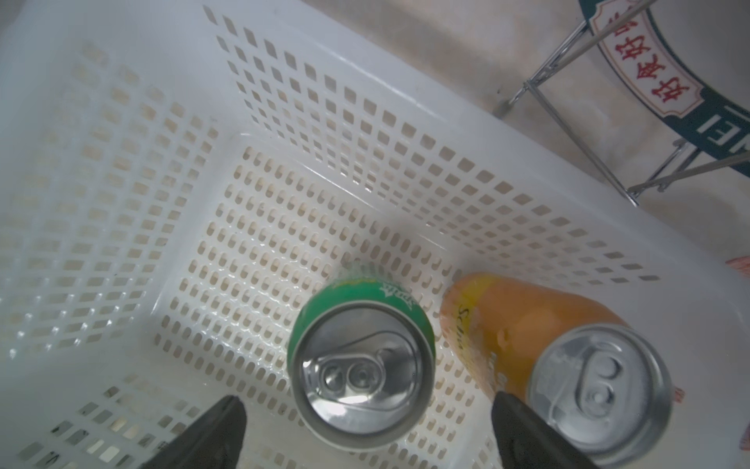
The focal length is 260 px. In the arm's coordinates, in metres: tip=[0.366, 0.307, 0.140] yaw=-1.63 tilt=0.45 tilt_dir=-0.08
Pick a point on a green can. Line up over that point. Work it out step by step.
Green can: at (360, 364)
Spot straight below the gripper: (371, 383)
Offset right in the picture: about -0.004 m
Offset up in the picture: about 0.008 m
Picture right, in the arm's axes = (cos(yaw), sin(yaw)) = (cos(-1.63), sin(-1.63)) = (-0.059, -0.998)
Picture up, in the arm's axes = (-sin(yaw), cos(yaw)) = (0.998, -0.059)
Move = offset right * picture right + offset up * picture up = -0.004 * (-0.059, -0.998) + 0.008 * (0.998, -0.059) = (0.008, 0.004) m
Goal = tip + move = (0.366, 0.307) + (0.008, 0.004) = (0.374, 0.311) m
Distance to move = sqrt(0.008^2 + 0.004^2) = 0.009 m
Lined up before moving (within 0.02 m)? 0.009 < 0.02, so yes
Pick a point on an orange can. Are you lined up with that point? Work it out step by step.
Orange can: at (504, 318)
Spot straight below the gripper: (371, 383)
Offset right in the picture: about 0.067 m
Offset up in the picture: about 0.017 m
Picture right, in the arm's axes = (cos(yaw), sin(yaw)) = (cos(-1.63), sin(-1.63)) = (-0.059, -0.998)
Picture up, in the arm's axes = (-sin(yaw), cos(yaw)) = (0.998, -0.059)
Move = offset right * picture right + offset up * picture up = 0.067 * (-0.059, -0.998) + 0.017 * (0.998, -0.059) = (0.013, -0.068) m
Goal = tip + move = (0.366, 0.307) + (0.013, -0.068) = (0.379, 0.239) m
Distance to move = sqrt(0.013^2 + (-0.068)^2) = 0.069 m
Lined up (within 0.02 m)? 0.069 >= 0.02, so no
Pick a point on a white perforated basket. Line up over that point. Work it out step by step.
White perforated basket: at (230, 152)
Spot straight below the gripper: (371, 383)
Offset right in the picture: about -0.108 m
Offset up in the picture: about 0.118 m
Picture right, in the arm's axes = (cos(yaw), sin(yaw)) = (cos(-1.63), sin(-1.63)) = (-0.059, -0.998)
Picture up, in the arm's axes = (-sin(yaw), cos(yaw)) = (0.998, -0.059)
Move = offset right * picture right + offset up * picture up = -0.108 * (-0.059, -0.998) + 0.118 * (0.998, -0.059) = (0.124, 0.101) m
Goal = tip + move = (0.366, 0.307) + (0.124, 0.101) = (0.490, 0.408) m
Distance to move = sqrt(0.124^2 + 0.101^2) = 0.160 m
Lined up before moving (within 0.02 m)? 0.160 >= 0.02, so no
